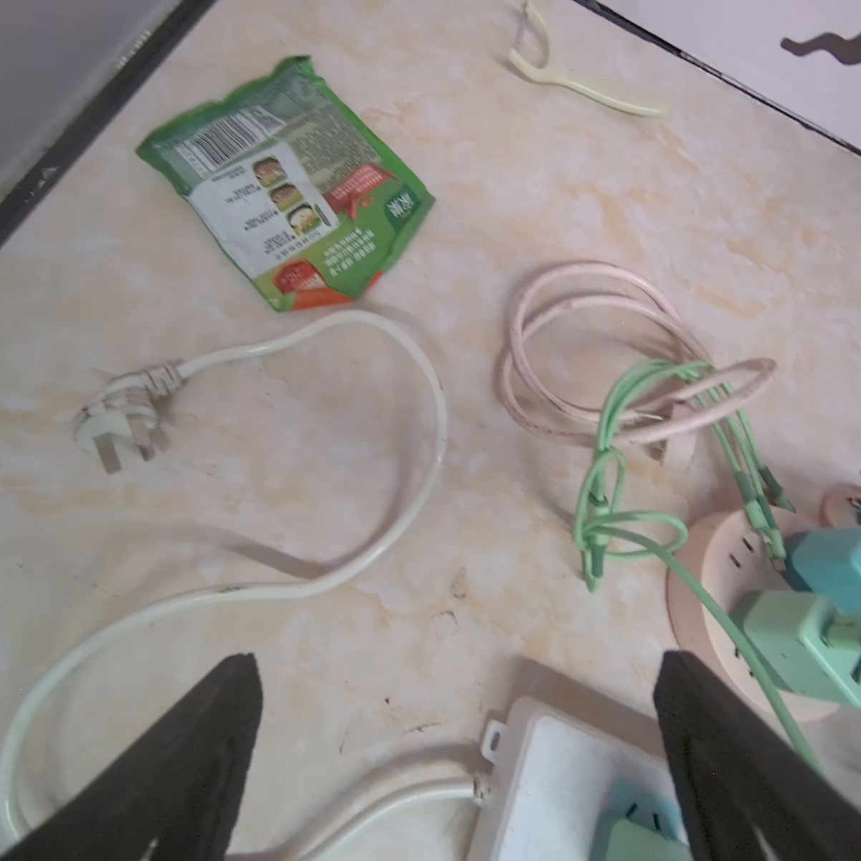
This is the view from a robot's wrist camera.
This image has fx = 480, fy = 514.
Query: If this photo were rotated a full 360 degrees, would the green adapter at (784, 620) end up to the left or right of the green food packet at (311, 204)?
Result: right
Query: After a 180-degree roll of the camera about its lens axis, is the green food packet at (311, 204) pictured to the right or left of the green adapter?
Result: right
